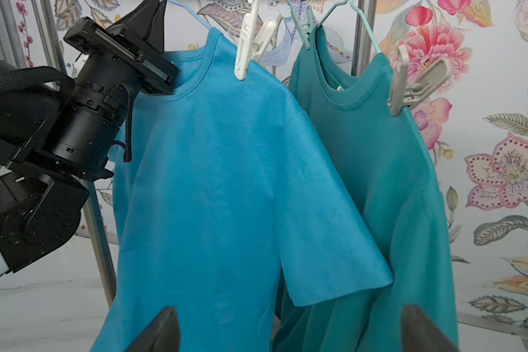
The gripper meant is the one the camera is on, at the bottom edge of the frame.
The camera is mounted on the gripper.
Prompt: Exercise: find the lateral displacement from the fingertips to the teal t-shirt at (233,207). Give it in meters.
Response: left by 0.065

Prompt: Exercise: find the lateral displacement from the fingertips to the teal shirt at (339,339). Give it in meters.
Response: right by 0.049

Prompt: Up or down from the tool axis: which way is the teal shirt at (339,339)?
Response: down

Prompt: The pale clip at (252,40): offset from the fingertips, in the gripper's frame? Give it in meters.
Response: left by 0.038, up by 0.030, forward by 0.261

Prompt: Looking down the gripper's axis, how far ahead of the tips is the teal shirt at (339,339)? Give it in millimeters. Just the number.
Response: 146

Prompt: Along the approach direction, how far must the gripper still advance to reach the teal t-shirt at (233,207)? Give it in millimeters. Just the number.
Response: 235

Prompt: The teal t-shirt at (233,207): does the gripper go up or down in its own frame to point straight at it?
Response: down

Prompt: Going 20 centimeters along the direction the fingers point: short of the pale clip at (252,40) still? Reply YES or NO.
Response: YES.

